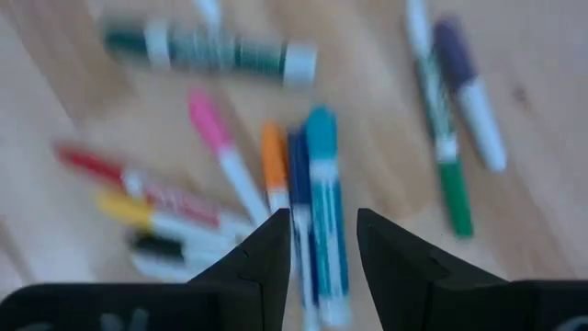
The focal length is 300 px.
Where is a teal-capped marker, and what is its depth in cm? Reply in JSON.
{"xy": [322, 123], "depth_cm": 15.9}
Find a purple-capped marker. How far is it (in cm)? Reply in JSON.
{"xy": [464, 81], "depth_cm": 15.9}
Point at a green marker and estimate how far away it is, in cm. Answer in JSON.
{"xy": [200, 50], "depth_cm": 15.8}
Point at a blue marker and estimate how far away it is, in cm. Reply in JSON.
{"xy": [299, 179], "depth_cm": 16.7}
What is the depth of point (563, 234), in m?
0.174
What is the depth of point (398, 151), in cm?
17.4
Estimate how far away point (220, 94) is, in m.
0.177
